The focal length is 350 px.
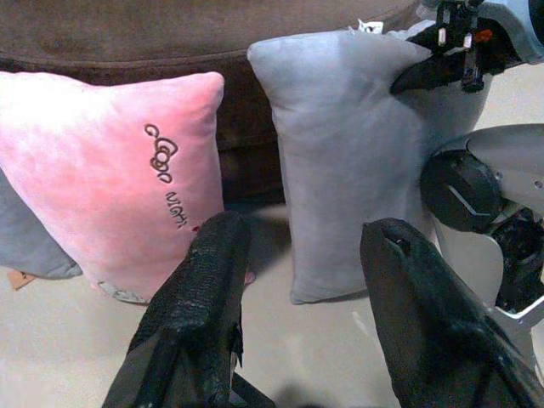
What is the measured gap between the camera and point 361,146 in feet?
1.165

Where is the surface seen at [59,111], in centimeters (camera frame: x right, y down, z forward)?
(-20.3, -8.8, 32.2)

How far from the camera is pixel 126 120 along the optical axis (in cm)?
31.8

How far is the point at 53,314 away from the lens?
23.35 inches

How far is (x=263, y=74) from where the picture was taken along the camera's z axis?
0.326 metres

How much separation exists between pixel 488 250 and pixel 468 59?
7.97 inches

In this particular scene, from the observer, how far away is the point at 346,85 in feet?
1.048

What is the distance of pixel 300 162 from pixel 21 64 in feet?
1.085

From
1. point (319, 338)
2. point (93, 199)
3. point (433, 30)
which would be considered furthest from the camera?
point (319, 338)

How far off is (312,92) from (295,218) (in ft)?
0.621

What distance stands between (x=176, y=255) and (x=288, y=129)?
209 millimetres

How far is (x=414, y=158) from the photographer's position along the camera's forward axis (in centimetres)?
37.6

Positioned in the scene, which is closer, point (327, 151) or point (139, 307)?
point (327, 151)

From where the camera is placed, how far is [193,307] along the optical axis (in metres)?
0.062

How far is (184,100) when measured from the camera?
1.050ft

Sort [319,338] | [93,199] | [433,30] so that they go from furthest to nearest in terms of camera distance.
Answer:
1. [319,338]
2. [93,199]
3. [433,30]

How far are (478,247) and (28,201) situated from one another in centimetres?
50.4

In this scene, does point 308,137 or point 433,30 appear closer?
point 433,30

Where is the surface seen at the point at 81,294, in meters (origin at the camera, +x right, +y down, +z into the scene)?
(-0.344, 0.158, 0.608)

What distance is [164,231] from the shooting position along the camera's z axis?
395 mm

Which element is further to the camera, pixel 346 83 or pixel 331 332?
pixel 331 332

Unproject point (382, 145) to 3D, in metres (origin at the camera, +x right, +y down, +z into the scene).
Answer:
(0.112, -0.062, 0.357)

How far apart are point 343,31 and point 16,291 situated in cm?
68.9
